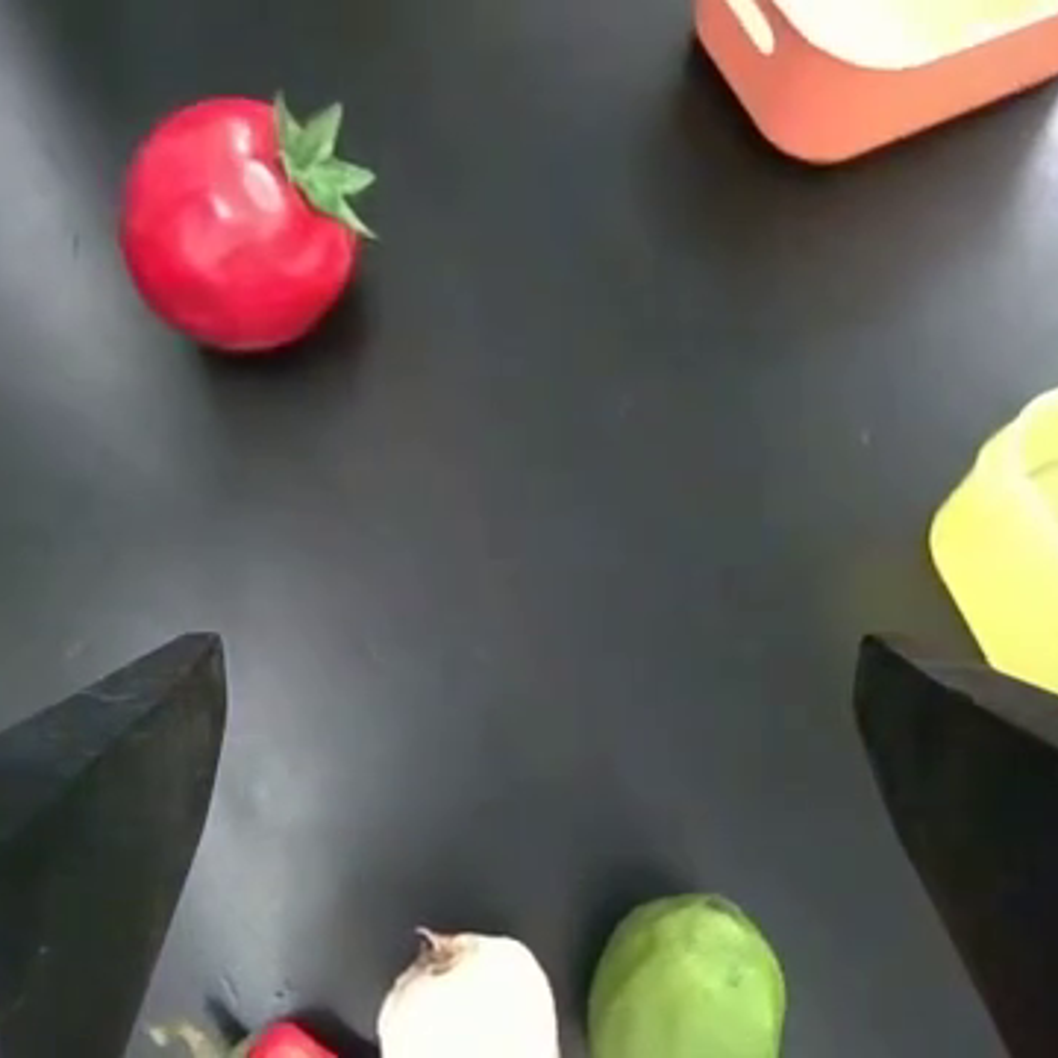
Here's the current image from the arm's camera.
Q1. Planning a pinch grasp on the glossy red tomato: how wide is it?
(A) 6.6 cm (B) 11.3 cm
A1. A

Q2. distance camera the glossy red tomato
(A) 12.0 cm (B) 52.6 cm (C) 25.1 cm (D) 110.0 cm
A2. C

